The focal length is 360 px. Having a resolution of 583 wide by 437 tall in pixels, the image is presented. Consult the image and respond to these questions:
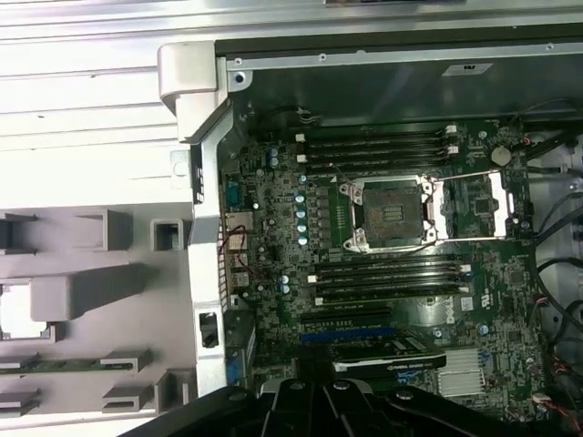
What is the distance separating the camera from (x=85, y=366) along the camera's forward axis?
344 millimetres

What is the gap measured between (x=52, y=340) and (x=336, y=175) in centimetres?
32.3

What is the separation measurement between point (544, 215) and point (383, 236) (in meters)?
0.18

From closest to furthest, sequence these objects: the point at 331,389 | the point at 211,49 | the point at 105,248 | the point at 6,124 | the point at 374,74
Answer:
1. the point at 331,389
2. the point at 211,49
3. the point at 374,74
4. the point at 105,248
5. the point at 6,124

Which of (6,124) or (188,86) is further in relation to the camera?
(6,124)

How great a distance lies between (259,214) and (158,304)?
0.14m

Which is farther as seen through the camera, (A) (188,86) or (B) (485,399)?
(B) (485,399)

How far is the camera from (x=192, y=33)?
38.3 centimetres

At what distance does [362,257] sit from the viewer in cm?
35.8

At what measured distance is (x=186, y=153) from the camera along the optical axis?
0.735ft

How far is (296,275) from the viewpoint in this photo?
0.35 meters

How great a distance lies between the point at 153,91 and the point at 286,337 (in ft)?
0.95

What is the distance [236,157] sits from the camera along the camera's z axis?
1.184 ft

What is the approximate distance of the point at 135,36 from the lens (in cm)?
38.1

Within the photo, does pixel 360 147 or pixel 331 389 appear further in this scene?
pixel 360 147

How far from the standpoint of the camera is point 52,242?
1.194ft

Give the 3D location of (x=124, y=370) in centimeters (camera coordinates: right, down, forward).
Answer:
(-15.8, 14.0, 33.8)

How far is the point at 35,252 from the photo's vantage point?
0.36 m

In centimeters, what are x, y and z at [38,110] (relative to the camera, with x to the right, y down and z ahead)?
(-26.7, -11.9, 37.6)

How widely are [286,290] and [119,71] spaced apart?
0.29 meters

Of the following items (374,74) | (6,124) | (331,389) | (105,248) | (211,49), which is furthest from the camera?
(6,124)

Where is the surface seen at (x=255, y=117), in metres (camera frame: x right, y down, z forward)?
(-0.032, -0.093, 0.319)

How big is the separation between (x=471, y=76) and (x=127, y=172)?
330 mm
